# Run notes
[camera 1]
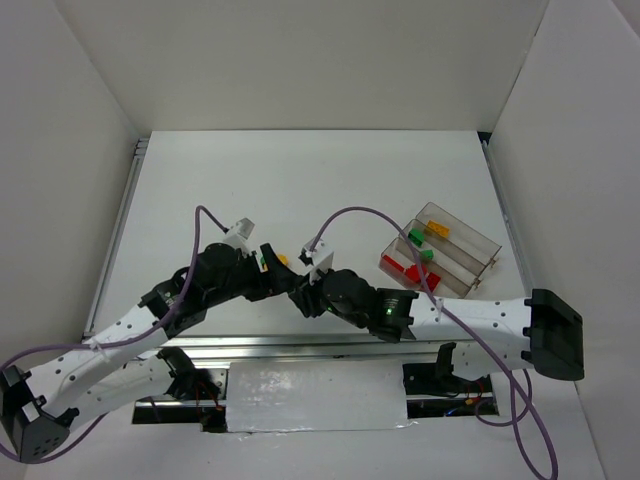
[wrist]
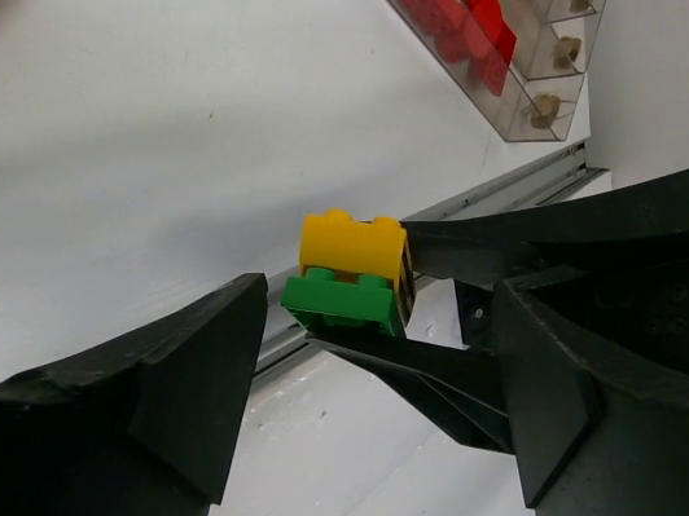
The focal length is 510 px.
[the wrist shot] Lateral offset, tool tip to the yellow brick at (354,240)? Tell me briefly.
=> Probably 7 mm to the left.
